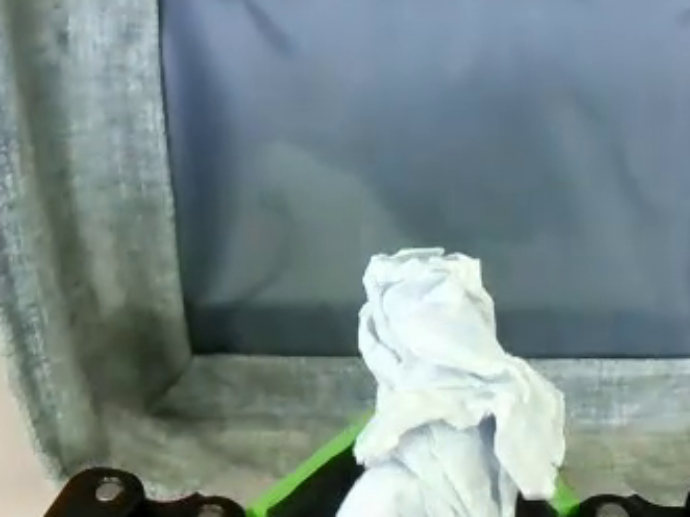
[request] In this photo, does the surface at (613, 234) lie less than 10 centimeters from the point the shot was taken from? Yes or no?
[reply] no
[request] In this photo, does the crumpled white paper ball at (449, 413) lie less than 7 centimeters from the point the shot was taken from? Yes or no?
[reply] no
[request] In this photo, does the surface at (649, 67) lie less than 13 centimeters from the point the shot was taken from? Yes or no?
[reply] no
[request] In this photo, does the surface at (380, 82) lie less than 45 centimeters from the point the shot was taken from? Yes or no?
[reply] yes
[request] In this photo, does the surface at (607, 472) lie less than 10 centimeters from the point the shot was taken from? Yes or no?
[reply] no
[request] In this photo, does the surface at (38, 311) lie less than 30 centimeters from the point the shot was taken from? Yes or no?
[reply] yes
